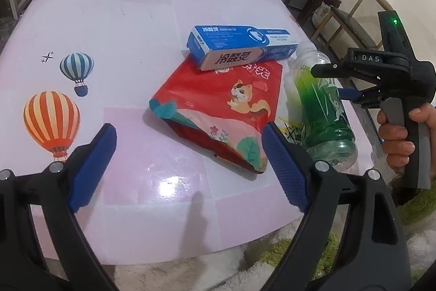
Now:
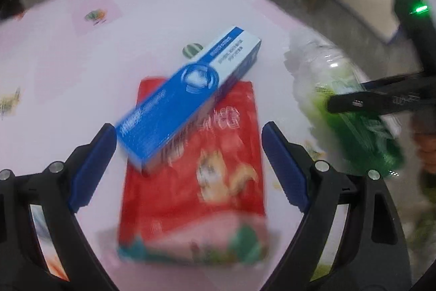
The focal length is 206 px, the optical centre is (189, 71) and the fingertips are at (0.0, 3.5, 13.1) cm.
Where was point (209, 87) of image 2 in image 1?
[262, 42]
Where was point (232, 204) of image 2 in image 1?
[249, 119]
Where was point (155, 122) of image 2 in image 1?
[226, 37]
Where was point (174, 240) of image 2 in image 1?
[200, 118]
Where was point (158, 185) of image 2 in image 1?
[202, 80]
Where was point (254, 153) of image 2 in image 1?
[272, 99]
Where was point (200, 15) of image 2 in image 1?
[261, 18]
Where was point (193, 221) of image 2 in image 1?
[218, 114]
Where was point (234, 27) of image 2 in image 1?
[284, 29]
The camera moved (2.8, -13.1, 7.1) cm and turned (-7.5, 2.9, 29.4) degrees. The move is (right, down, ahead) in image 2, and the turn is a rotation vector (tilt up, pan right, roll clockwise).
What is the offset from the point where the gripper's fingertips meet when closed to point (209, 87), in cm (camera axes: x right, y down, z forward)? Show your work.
In image 1: (262, 42)
Lens distortion: small
With the camera's turn undone = (262, 42) rotated by (7.5, -2.9, -29.4) degrees = (223, -15)
Shift in y = -15 - 87 = -102 px
Pixels from centre = -15 - 71 = -86 px
Depth = (focal length × move down - pixels from centre × move ahead) / shift = (206 × (-13.1) - (-86) × 7.1) / (-102) = (-2698.6 - (-610.6)) / (-102) = -2088 / (-102) = 20.5 cm
Right of the camera = (x - centre x) × depth / focal length = (209 - 189) × 20.5 / 206 = 2.0 cm
Down from the camera = (y - centre y) × depth / focal length = (87 - 71) × 20.5 / 206 = 1.6 cm
From the fingertips = (right, down, depth) - fingertips = (2.0, 1.6, 20.5) - (0.0, 3.5, 13.1) = (2.0, -1.9, 7.4) cm
Is that point where the fingertips would close? no
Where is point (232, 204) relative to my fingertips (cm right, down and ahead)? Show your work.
In image 1: (249, 119)
Lens distortion: too large to triangulate
Estimated depth ≈ 15.3 cm
Right of the camera ≈ 3.7 cm
Down from the camera ≈ 11.8 cm
From the fingertips = (right, down, depth) - fingertips = (3.7, 11.8, 15.3) - (0.0, 3.5, 13.1) = (3.7, 8.3, 2.2) cm
Is that point where the fingertips would close? no
